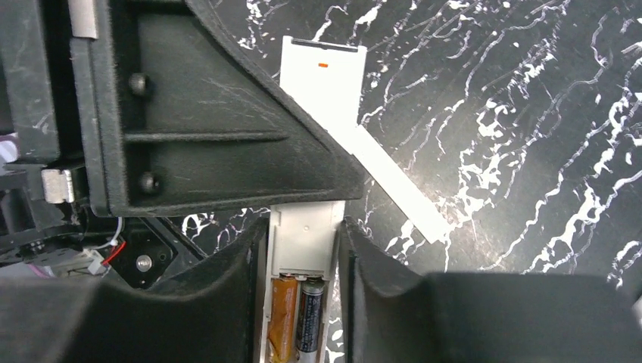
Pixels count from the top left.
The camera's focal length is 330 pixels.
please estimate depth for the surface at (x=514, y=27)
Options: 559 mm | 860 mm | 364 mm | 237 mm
364 mm
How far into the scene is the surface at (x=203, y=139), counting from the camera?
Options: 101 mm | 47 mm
101 mm
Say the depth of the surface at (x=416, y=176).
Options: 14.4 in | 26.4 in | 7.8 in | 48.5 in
14.4 in
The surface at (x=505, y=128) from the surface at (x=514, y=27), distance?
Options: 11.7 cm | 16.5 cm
11.7 cm
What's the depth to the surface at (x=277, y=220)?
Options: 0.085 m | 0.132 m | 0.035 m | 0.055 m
0.132 m
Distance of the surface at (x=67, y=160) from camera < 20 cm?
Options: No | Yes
Yes
